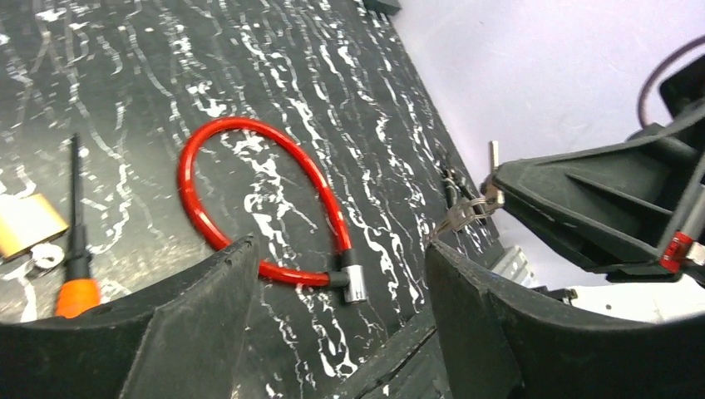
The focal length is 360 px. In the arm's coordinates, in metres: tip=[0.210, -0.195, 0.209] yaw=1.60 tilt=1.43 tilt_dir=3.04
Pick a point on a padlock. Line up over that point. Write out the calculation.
Padlock: pixel (32, 224)
Spot straight below the gripper: (173, 318)
Gap right in the image ~ -0.106 m
Gap up in the image ~ 0.045 m
Image right, in the arm's axes = (cos(yaw), sin(yaw)) = (cos(1.60), sin(1.60)) = (-0.029, 1.000)
Image up, in the arm's axes = (-sin(yaw), cos(yaw)) = (-1.000, -0.029)
Move = gap right * image right + gap up * image up = -0.106 * (-0.029, 1.000) + 0.045 * (-1.000, -0.029) = (-0.042, -0.107) m
Target = tip + move = (0.210, -0.195) + (-0.042, -0.107) = (0.168, -0.302) m
Distance to move = sqrt((-0.042)**2 + (-0.107)**2) = 0.115 m
Lined up before the move (within 0.02 m)? 0.115 >= 0.02, so no
